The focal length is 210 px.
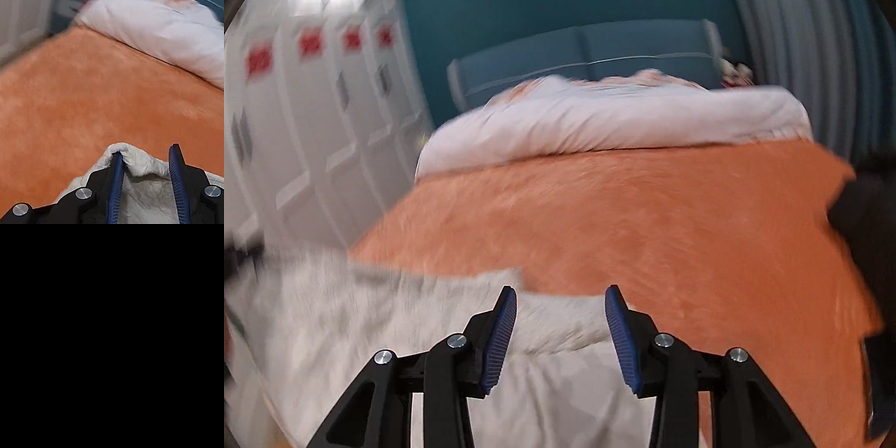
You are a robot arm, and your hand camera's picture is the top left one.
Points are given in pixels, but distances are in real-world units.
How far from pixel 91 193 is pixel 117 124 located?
0.420 m

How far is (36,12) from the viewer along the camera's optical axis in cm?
143.5

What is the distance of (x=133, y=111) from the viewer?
0.562 metres

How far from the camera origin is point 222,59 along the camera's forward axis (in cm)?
79.0

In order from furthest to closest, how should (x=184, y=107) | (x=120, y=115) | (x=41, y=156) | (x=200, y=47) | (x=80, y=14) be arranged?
(x=80, y=14)
(x=200, y=47)
(x=184, y=107)
(x=120, y=115)
(x=41, y=156)

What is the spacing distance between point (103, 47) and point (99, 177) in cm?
77.2

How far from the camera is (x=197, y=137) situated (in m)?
0.547

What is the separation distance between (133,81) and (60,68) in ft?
0.782

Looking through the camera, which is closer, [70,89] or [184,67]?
[70,89]

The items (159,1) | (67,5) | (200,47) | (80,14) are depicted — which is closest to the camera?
(200,47)

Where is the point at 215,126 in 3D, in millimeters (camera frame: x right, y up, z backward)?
(325, -50, -610)

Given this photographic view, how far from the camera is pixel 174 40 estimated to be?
0.826m

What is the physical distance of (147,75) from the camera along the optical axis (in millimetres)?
748

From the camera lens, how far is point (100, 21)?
88.5cm

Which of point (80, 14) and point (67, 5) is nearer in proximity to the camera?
point (80, 14)

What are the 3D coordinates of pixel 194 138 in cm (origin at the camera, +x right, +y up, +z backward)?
(22.2, -7.3, -54.0)

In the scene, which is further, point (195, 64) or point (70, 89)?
point (195, 64)

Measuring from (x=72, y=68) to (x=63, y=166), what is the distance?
34.9cm

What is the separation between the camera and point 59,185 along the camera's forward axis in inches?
13.29

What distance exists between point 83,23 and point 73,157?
0.721 metres

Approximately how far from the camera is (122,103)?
572mm

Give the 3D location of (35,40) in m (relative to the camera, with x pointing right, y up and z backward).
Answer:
(-0.657, 0.577, -1.607)

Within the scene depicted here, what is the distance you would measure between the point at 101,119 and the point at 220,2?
151.5 centimetres
